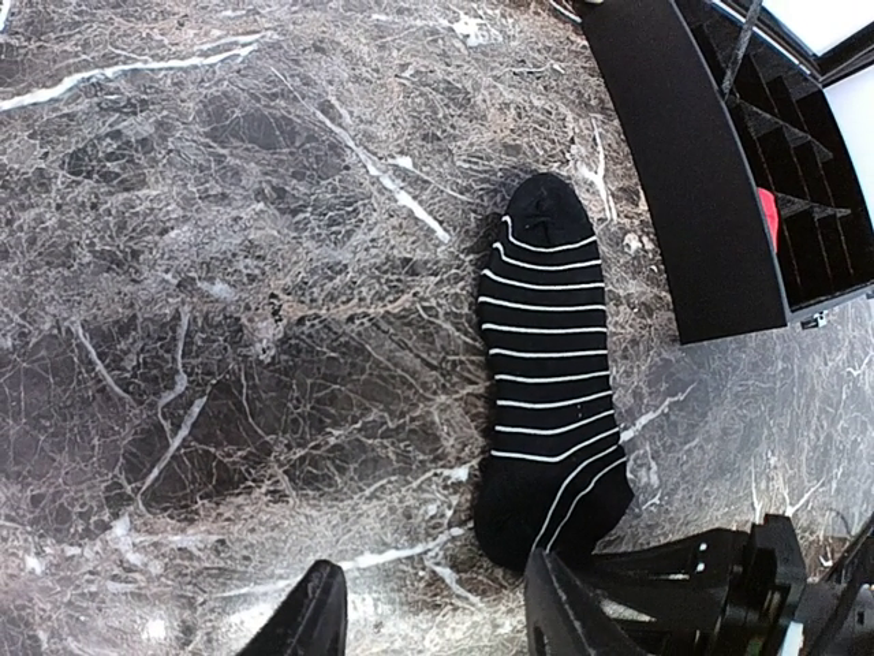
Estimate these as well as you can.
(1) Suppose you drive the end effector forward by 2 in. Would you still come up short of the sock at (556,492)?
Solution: yep
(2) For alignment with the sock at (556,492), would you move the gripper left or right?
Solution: right
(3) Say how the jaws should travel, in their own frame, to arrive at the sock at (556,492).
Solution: 2.3 in right, 2.6 in down and 3.7 in forward
